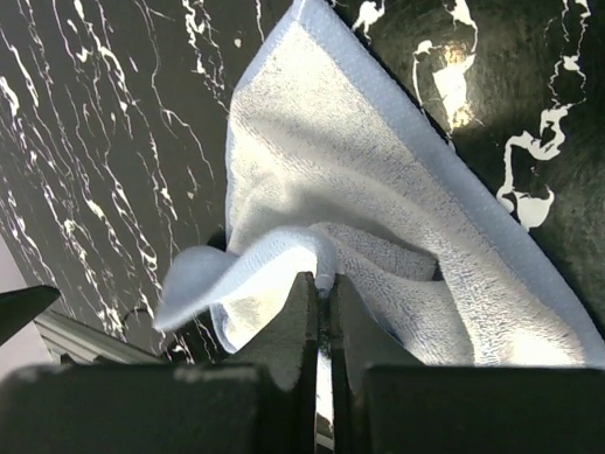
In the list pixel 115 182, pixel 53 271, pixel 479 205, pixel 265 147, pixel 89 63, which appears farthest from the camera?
pixel 53 271

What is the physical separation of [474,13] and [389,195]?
0.084m

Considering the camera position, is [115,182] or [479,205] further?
[115,182]

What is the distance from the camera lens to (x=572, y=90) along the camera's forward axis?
0.159 m

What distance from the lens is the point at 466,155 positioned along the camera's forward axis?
0.194 metres

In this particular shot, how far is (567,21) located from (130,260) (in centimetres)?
40.4

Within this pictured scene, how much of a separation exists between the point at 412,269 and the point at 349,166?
0.059m

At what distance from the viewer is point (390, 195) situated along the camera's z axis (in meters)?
0.213

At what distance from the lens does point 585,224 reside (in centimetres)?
17.5

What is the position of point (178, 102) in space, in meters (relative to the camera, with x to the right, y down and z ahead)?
(-0.080, -0.081, 0.300)

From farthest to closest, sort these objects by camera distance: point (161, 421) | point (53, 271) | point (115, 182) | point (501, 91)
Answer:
point (53, 271) > point (115, 182) > point (501, 91) > point (161, 421)

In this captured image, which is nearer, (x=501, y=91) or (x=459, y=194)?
(x=501, y=91)

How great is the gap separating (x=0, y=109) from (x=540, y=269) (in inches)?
20.56

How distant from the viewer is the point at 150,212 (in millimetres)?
384

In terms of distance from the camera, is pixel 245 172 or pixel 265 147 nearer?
pixel 265 147

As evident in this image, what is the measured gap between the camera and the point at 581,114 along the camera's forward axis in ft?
0.526

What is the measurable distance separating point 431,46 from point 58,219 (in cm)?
46.3

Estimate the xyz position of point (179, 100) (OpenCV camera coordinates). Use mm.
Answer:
(-79, -81, 300)

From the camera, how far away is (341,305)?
0.112 m

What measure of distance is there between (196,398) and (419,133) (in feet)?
0.609

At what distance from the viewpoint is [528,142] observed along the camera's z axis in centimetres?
17.6

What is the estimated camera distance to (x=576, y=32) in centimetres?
15.1

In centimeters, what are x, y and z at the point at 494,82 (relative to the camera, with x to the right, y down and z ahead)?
(7.6, -5.7, 17.5)
